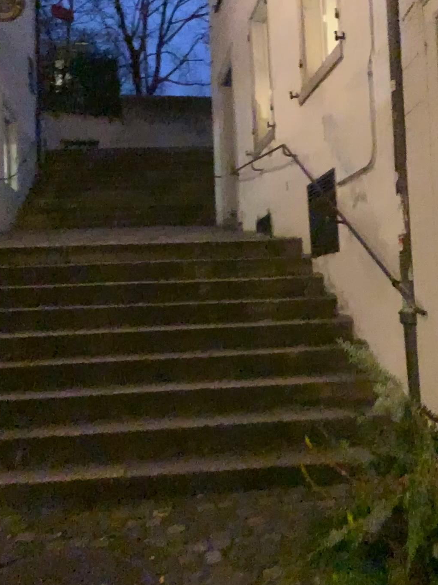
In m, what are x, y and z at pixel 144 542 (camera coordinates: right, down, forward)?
(-0.31, 1.06, 2.94)

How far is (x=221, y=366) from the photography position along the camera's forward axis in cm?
445

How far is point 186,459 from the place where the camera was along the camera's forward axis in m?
3.67

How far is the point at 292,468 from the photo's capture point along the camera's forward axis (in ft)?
11.6

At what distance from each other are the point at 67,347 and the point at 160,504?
5.60 ft

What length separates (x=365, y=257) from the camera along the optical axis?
421 cm

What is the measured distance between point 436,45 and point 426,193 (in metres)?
0.66

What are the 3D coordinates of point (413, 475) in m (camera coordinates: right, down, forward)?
(0.35, 0.33, 1.22)

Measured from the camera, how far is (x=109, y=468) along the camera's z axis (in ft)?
11.8

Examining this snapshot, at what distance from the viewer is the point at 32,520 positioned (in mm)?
3184

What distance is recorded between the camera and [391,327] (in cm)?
383

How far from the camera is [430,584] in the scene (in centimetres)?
118

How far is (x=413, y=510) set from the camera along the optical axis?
47.5 inches

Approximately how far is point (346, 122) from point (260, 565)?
3.01 meters

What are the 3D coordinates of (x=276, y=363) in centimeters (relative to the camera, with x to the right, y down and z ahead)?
(37, 46, 442)
